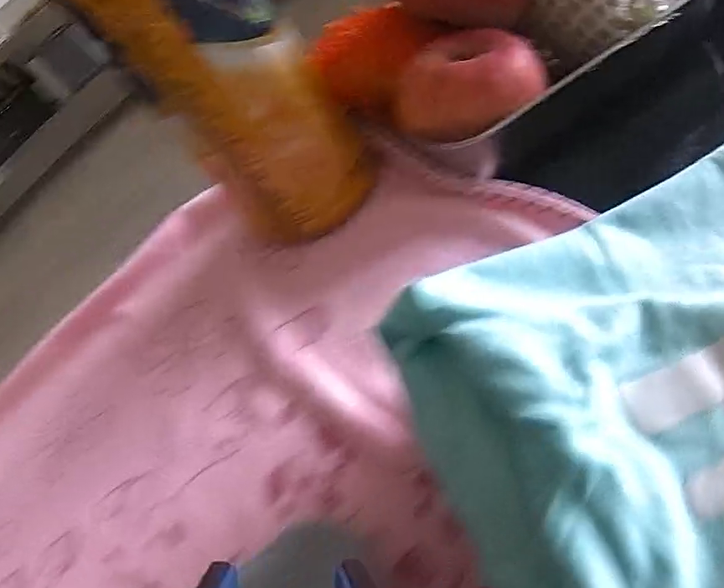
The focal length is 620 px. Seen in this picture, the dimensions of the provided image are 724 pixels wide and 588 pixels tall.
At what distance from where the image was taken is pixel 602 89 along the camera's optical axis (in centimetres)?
30.1

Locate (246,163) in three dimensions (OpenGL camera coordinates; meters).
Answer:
(-0.059, 0.070, -0.321)

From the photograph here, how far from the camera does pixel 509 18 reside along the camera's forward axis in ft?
1.015

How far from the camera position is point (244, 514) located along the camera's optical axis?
0.845ft

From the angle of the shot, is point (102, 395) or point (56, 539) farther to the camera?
point (102, 395)

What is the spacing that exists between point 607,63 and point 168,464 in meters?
0.310

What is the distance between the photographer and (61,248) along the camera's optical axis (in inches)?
61.49

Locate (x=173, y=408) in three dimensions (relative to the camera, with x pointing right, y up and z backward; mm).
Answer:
(-102, -61, -324)

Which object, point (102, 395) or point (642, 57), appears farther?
point (102, 395)

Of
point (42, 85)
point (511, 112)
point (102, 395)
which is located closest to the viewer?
point (511, 112)

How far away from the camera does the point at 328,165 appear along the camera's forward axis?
338 millimetres

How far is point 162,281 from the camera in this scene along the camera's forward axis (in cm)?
40.9

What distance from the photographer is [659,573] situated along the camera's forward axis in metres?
0.122

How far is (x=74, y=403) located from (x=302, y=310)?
0.175 metres

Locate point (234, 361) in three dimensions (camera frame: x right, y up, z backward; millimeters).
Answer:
(-68, -35, -325)

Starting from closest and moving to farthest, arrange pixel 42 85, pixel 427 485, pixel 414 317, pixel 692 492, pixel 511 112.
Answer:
pixel 692 492 < pixel 414 317 < pixel 427 485 < pixel 511 112 < pixel 42 85

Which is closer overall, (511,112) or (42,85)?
(511,112)

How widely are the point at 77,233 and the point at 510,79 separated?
152.1cm

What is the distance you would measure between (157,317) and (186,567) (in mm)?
180

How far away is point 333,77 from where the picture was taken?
1.142 feet

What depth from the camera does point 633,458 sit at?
142 millimetres

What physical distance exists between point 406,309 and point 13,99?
211.2 centimetres

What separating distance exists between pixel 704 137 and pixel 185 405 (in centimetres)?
31.1
